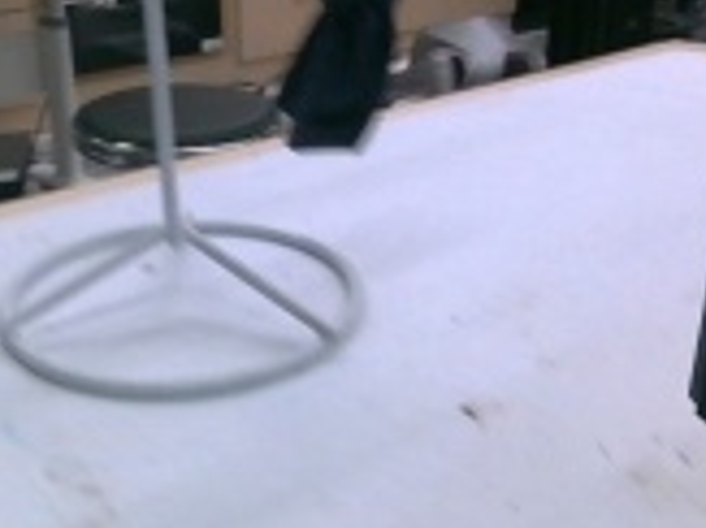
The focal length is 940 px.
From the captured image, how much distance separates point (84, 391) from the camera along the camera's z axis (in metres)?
0.30

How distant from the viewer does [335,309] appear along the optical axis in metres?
0.36

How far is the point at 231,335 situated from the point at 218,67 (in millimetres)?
2815

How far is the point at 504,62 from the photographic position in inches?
101.37

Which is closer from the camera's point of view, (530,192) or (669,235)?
(669,235)

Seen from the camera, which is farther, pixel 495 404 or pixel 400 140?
pixel 400 140

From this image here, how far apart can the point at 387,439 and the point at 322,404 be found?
0.03m

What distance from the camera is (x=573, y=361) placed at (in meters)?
0.33

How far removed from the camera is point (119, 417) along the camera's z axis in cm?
28.9

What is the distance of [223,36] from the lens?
304.1 centimetres

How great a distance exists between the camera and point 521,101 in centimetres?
61.2

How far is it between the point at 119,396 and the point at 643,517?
0.511 feet

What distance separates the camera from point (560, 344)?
33.5 cm

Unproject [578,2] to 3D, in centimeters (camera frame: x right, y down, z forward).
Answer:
(35.4, -42.1, 153.4)

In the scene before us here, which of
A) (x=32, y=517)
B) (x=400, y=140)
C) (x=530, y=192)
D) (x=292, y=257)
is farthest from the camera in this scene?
(x=400, y=140)

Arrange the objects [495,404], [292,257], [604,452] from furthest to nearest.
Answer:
[292,257] → [495,404] → [604,452]

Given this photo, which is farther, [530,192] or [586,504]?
[530,192]

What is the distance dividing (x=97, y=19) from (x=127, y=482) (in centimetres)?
269.3

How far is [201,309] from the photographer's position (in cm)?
35.4

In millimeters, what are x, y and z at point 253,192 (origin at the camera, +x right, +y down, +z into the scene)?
(-50, -36, 464)

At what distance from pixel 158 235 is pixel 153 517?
17.7 centimetres

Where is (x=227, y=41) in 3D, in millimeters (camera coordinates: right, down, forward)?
(-420, -739, 3048)

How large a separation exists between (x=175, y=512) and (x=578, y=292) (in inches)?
7.34
